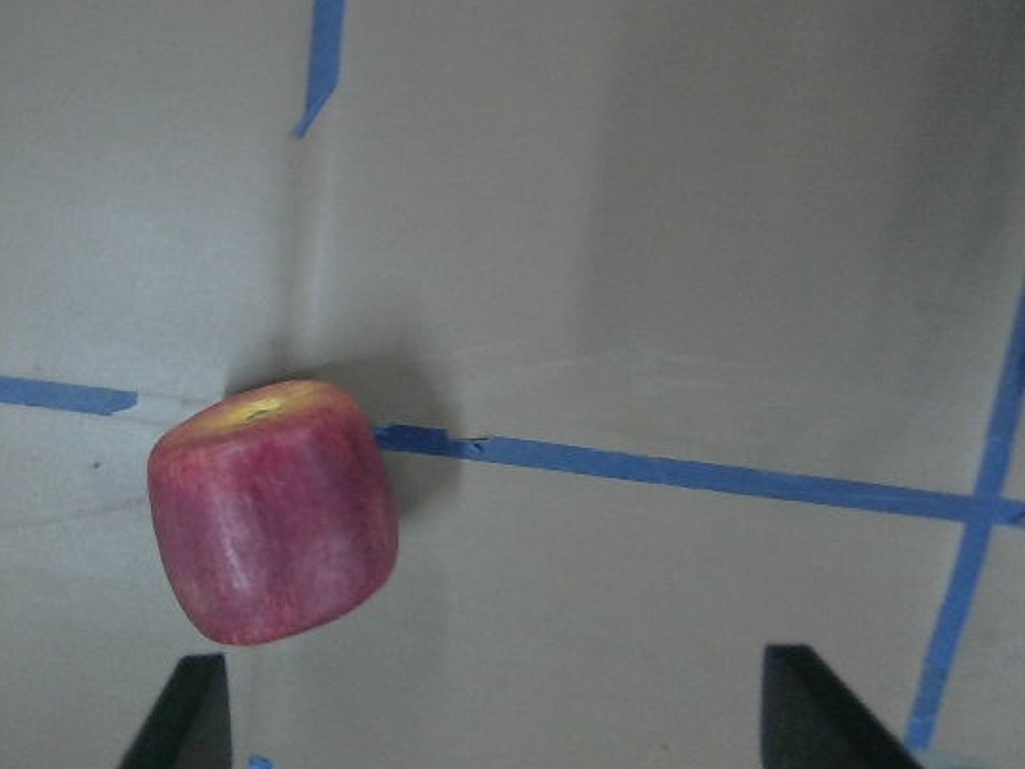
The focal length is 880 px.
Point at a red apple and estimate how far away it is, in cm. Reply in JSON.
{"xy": [272, 499], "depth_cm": 25.0}
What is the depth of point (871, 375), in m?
0.298
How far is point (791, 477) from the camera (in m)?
0.307
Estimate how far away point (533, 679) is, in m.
0.328
